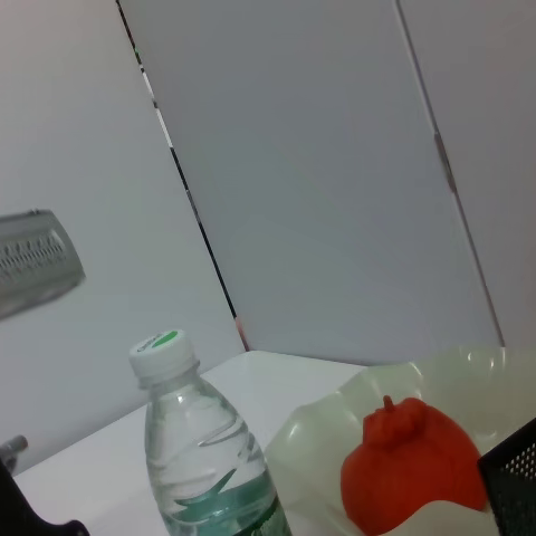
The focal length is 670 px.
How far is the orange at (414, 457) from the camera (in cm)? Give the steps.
True size ≈ 8.3 cm
Edges: (340, 476), (473, 443)
Apparent size = sqrt((473 - 340)^2 + (476 - 443)^2) = 137 px
Distance from the camera = focal length * true size / apparent size = 670 * 8.3 / 137 = 40.6 cm
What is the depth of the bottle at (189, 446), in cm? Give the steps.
True size ≈ 5.4 cm
Edges: (146, 462), (247, 426)
Apparent size = sqrt((247 - 146)^2 + (462 - 426)^2) = 107 px
Distance from the camera = focal length * true size / apparent size = 670 * 5.4 / 107 = 33.8 cm
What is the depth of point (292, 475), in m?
0.46
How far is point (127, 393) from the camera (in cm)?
85.2
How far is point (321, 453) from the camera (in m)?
0.49
